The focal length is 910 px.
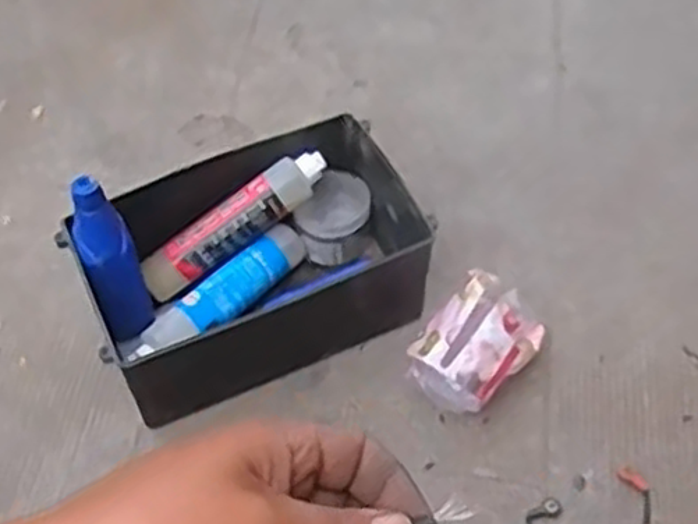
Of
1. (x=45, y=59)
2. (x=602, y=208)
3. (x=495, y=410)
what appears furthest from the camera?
(x=45, y=59)

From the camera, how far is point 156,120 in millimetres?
1168

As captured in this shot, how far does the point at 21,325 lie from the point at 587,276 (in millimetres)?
624

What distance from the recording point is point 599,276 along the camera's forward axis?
103.7 centimetres

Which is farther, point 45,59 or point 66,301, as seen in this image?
point 45,59

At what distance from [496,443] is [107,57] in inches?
28.86

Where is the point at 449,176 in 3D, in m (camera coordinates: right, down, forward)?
(0.117, -0.100, 1.129)

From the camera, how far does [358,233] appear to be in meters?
1.052

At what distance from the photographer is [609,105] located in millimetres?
1195

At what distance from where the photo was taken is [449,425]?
0.908 m

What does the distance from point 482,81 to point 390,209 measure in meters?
0.328

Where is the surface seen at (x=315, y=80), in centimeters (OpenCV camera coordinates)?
(-4.8, -23.7, 123.8)

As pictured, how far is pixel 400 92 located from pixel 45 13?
510 mm

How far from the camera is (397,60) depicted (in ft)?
4.125

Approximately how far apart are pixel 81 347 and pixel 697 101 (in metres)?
0.805

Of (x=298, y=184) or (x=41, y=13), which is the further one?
(x=41, y=13)

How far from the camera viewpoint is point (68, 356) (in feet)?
3.153

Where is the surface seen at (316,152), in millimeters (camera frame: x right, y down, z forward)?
(-36, -113, 982)

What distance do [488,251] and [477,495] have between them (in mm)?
296

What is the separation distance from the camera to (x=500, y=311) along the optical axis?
92.6cm

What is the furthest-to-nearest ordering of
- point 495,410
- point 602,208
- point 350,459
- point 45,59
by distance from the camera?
point 45,59, point 602,208, point 495,410, point 350,459

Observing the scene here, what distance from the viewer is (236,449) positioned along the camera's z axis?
28.6cm
